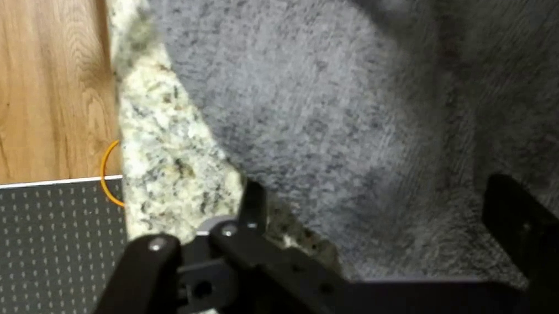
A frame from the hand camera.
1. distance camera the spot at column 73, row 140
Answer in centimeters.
Approximately 101.2 centimeters.
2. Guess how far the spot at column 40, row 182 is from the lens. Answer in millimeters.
Roughly 1014 millimeters from the viewpoint.
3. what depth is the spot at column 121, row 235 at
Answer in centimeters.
Roughly 105.7 centimeters from the viewpoint.
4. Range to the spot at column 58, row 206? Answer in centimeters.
102.8 centimeters.
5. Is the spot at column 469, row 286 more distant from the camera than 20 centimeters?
no
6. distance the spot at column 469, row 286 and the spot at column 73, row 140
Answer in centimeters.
That's roughly 107.0 centimeters.
